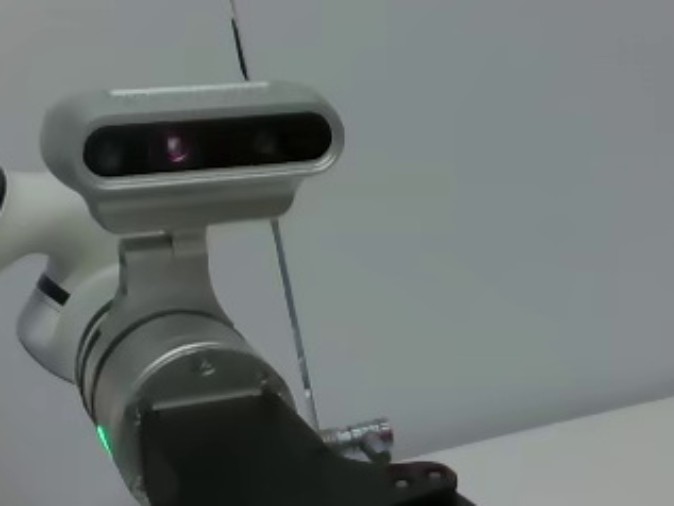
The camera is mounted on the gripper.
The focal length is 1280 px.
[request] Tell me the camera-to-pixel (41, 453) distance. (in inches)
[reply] 32.7
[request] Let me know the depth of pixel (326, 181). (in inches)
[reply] 33.6
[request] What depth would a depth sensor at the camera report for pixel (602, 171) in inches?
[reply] 35.0
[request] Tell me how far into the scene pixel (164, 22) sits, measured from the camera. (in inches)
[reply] 32.3
